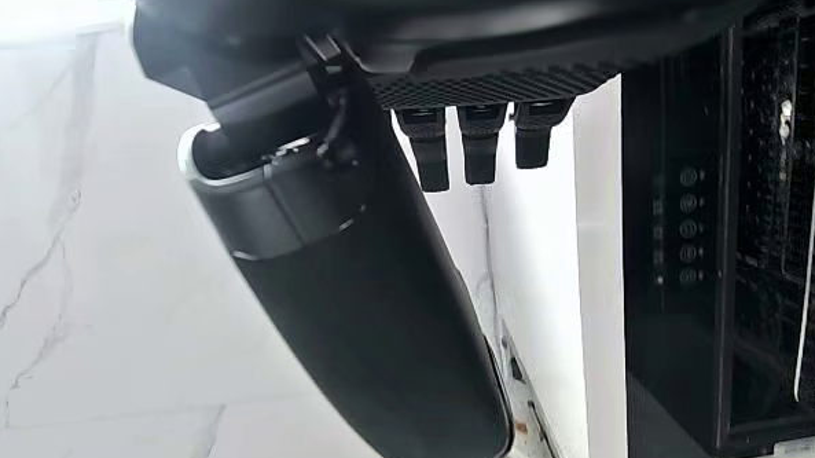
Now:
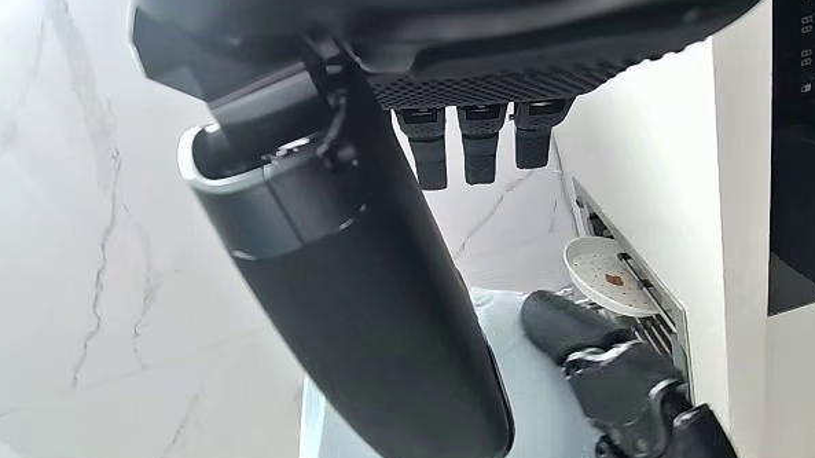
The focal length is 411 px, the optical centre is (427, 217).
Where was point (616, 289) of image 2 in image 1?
[521, 437]
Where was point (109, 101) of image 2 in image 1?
[93, 149]
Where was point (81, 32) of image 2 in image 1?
[94, 87]
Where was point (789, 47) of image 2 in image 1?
[652, 248]
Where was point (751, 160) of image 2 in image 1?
[618, 333]
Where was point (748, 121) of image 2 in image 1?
[614, 299]
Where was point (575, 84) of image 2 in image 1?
on the gripper
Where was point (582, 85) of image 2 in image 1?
on the gripper
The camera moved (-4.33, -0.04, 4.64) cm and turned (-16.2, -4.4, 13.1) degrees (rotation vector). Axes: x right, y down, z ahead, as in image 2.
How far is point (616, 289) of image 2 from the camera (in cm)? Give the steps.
Match in image 1: (521, 437)
Lens distortion: small
Without the rotation = (521, 437) rotated by (16.2, 4.4, -13.1) degrees = (576, 281)
Disparity in x = 576 - 616 = -40 px
Pixels from centre = 576 - 427 = 149 px
Depth = (focal length * move right - pixels from centre * move ahead) / disparity = (411 * (-4.33) - 149 * 4.64) / (-40) = (-1779.63 - 691.36) / (-40) = -2470.99 / (-40) = 61.8 cm
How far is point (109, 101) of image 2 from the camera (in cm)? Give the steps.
Match in image 1: (93, 149)
Lens distortion: small
Without the rotation = (93, 149) rotated by (16.2, 4.4, -13.1) degrees = (104, 107)
Disparity in y = 107 - 101 = 6 px, too small to triangulate
Depth: about 72.6 cm
